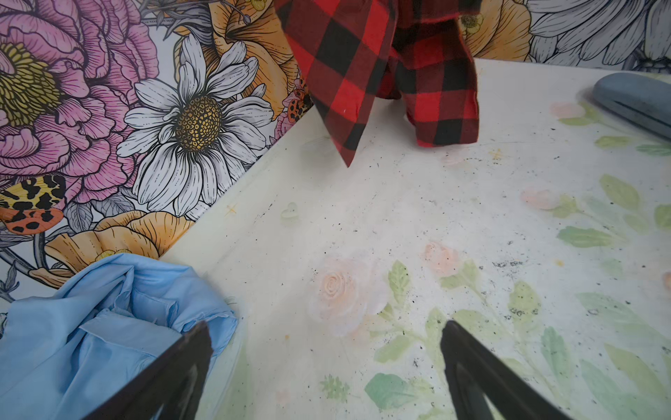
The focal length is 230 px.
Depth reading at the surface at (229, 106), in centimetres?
48.4 cm
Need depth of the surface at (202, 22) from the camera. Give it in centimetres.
40.0 cm
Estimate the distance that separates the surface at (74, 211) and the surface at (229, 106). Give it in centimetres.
30.2 cm
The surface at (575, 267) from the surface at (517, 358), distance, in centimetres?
12.4 cm
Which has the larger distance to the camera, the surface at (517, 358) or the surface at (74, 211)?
the surface at (74, 211)
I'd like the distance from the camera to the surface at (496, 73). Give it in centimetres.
49.0 cm
